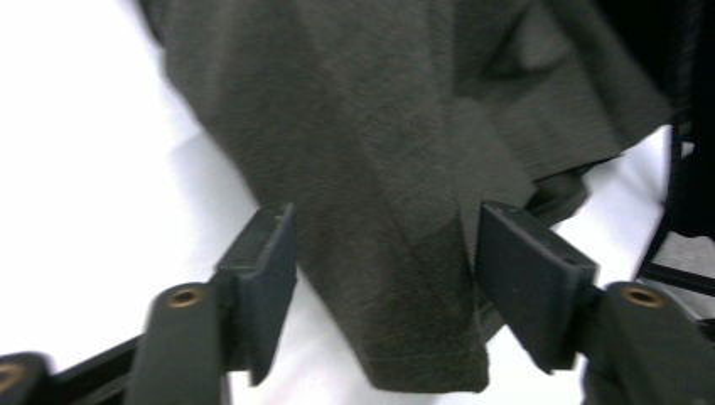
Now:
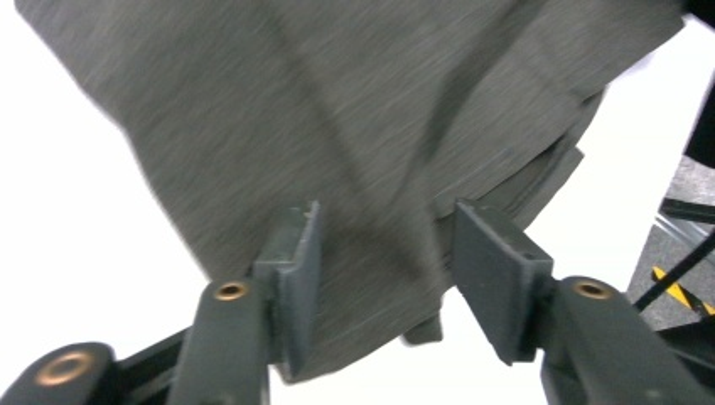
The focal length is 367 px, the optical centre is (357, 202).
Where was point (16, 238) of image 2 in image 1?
[126, 263]
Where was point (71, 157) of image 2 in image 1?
[170, 198]
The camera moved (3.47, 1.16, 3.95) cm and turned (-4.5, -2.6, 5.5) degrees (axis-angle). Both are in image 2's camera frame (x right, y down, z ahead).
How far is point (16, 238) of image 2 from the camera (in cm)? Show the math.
In image 1: (126, 263)
Lens distortion: small
With the camera's turn undone = (126, 263) rotated by (4.5, 2.6, -5.5) degrees = (156, 253)
Shift in x = 156 - 16 = 140 px
Pixels from centre = 156 - 357 = -201 px
Depth = (focal length * move right - pixels from centre * move ahead) / shift = (367 * 3.47 - (-201) * 3.95) / 140 = (1273.49 - (-793.95)) / 140 = 2067.44 / 140 = 14.8 cm
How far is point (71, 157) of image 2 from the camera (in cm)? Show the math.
In image 1: (170, 198)
Lens distortion: small
With the camera's turn undone = (170, 198) rotated by (4.5, 2.6, -5.5) degrees = (189, 186)
Shift in x = 189 - 71 = 118 px
Pixels from centre = 189 - 357 = -168 px
Depth = (focal length * move right - pixels from centre * move ahead) / shift = (367 * 3.47 - (-168) * 3.95) / 118 = (1273.49 - (-663.6)) / 118 = 1937.09 / 118 = 16.4 cm
